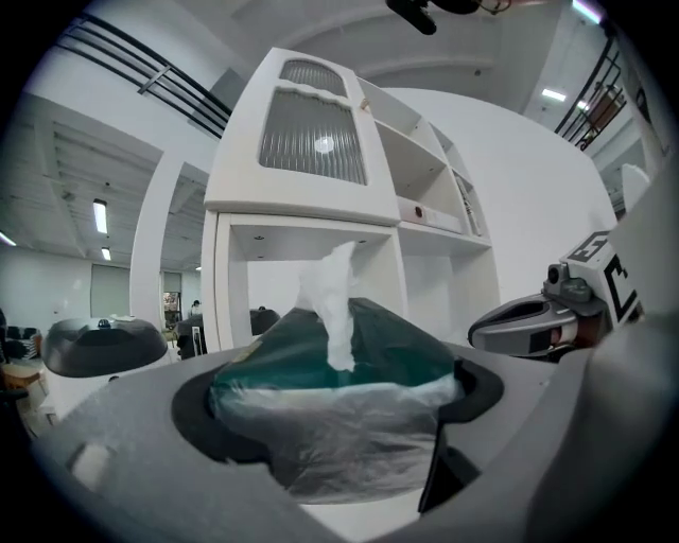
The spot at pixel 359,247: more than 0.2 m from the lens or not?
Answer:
yes
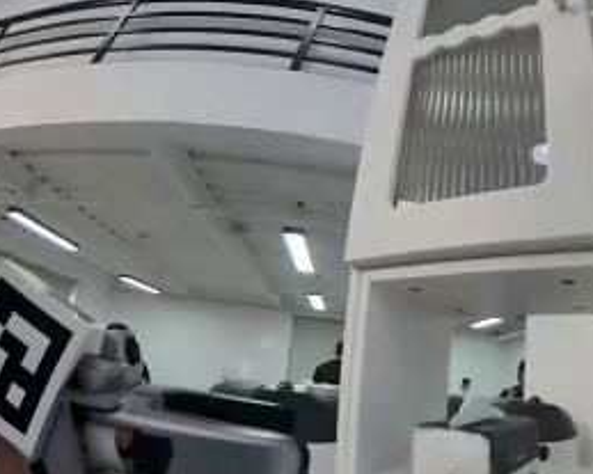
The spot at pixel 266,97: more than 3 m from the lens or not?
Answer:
no
